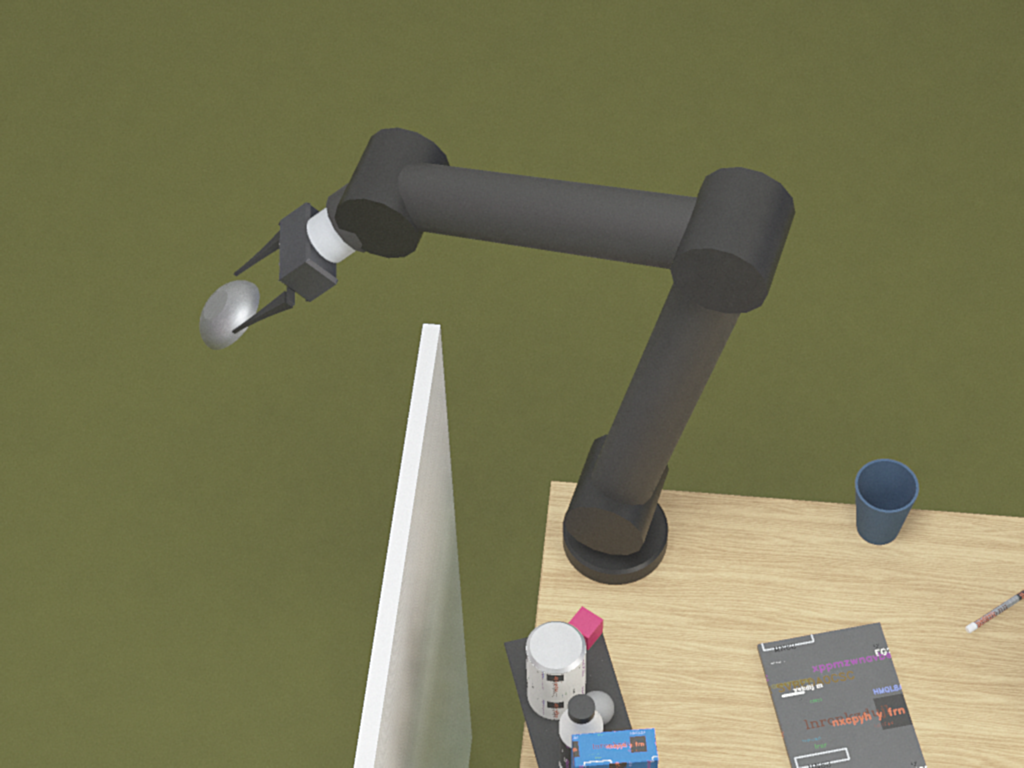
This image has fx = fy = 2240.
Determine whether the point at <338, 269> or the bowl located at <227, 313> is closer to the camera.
The bowl located at <227, 313>
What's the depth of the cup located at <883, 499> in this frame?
About 9.4 ft
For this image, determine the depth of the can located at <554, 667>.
About 8.1 ft
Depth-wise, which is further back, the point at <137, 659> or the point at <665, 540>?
The point at <137, 659>
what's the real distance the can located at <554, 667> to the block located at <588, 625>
About 0.5 ft
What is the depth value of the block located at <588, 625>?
About 8.5 ft
